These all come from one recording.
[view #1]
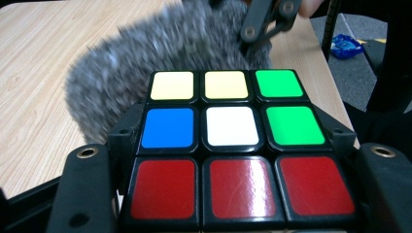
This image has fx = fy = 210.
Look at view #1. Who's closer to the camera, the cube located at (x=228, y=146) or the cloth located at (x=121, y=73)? The cube is nearer the lens.
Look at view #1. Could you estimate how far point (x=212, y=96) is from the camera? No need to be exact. 82 mm, roughly.
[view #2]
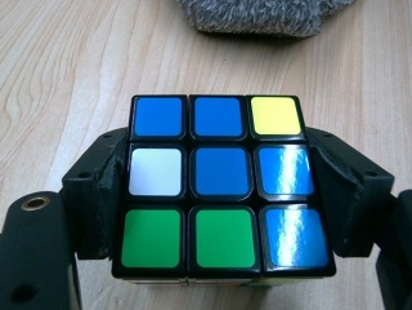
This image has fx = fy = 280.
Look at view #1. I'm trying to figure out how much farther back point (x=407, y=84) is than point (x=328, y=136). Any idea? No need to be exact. Approximately 304 mm.
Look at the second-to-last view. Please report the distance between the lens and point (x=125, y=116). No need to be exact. That's 83 mm.
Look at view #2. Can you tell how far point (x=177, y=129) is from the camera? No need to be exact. About 94 mm.
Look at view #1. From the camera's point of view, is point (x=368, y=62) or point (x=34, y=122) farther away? Probably point (x=368, y=62).
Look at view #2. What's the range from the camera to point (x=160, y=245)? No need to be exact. Its depth is about 75 mm.
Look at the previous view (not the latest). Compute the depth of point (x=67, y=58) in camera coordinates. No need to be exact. That's 316 mm.
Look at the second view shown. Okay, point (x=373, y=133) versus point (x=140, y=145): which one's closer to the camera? It looks like point (x=140, y=145) is nearer.
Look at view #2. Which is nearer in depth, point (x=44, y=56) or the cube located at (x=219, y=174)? Looks like the cube located at (x=219, y=174).
